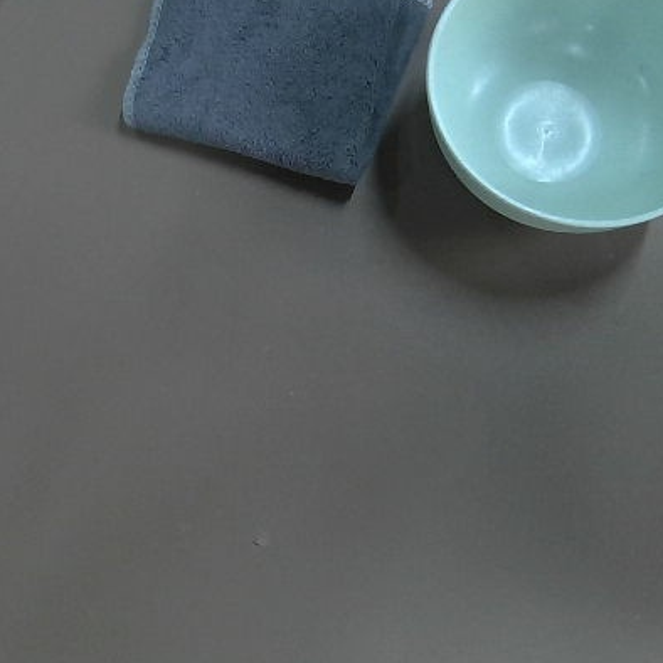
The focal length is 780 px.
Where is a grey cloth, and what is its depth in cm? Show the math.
Location: (268, 51)
Opposite edges: (153, 6), (398, 85)
Size in the image = √((398 − 153)² + (85 − 6)²) = 257 px
True size ≈ 13.1 cm
Distance = focal length × true size / size in the image = 780 × 13.1 / 257 = 39.8 cm
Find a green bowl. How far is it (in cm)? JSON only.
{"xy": [583, 86], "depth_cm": 37.4}
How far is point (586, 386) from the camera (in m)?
0.358
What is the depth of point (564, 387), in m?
0.358
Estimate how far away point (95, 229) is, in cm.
37.8
